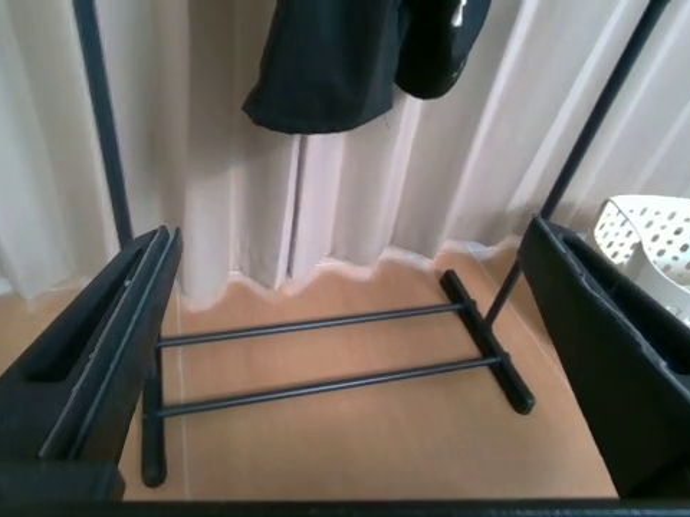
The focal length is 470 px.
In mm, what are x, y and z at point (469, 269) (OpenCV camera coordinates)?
(349, 30, 1363)

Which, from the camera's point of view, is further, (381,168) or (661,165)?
(661,165)

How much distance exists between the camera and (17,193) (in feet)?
2.776

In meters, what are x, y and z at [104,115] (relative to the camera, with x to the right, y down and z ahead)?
(-0.277, -0.164, 0.520)

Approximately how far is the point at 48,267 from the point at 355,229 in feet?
2.351

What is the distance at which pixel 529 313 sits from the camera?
4.126ft

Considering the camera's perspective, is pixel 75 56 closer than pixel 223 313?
Yes

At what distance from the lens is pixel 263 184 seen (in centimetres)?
97.7

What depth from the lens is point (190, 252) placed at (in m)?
1.006

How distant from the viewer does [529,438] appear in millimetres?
982

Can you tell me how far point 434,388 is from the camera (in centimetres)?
104.0

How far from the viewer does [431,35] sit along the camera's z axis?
62.5 centimetres

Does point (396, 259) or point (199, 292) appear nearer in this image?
point (199, 292)

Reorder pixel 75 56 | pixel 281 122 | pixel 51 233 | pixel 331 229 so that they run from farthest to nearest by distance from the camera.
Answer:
1. pixel 331 229
2. pixel 51 233
3. pixel 75 56
4. pixel 281 122

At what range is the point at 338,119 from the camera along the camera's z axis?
51.1 centimetres

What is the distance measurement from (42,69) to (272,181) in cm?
43.6

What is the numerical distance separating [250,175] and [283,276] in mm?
290

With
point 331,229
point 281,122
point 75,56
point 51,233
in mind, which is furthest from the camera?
point 331,229

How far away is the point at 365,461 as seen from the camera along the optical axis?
0.896m

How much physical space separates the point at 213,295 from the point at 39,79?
59.1 cm

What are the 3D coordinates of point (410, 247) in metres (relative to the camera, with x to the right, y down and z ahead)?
(0.176, -0.030, 1.313)

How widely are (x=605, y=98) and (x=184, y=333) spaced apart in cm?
92.2

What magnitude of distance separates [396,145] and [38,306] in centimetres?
89.5
